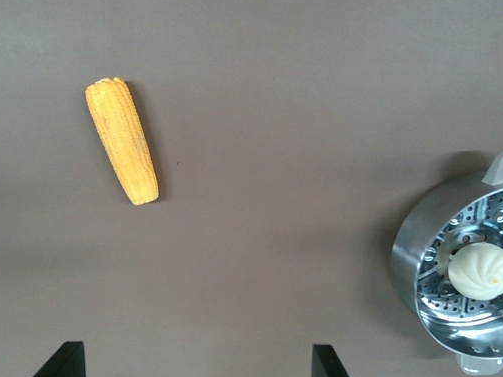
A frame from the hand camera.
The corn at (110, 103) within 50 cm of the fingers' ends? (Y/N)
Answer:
Y
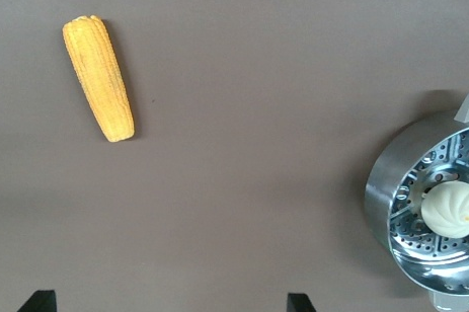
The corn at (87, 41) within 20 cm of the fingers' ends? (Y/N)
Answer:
N
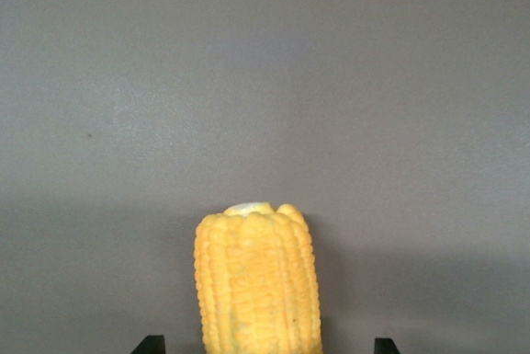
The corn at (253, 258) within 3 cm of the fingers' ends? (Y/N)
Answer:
N
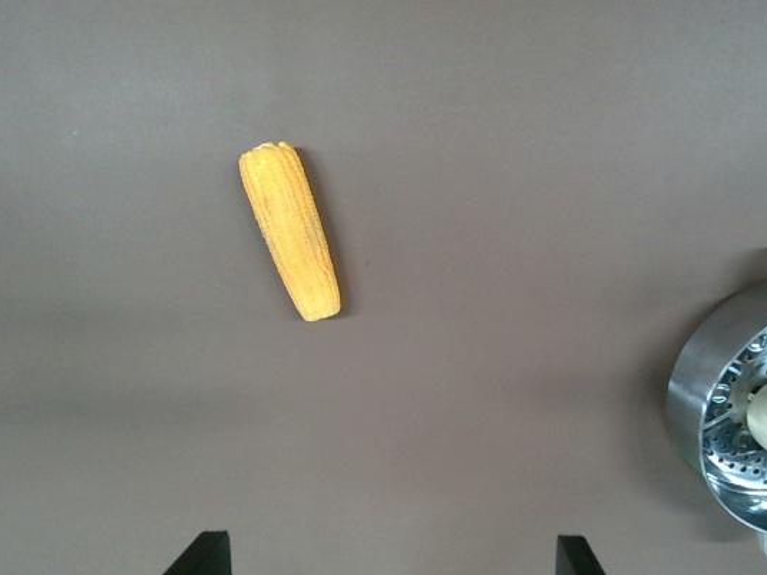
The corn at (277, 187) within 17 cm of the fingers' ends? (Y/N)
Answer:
N
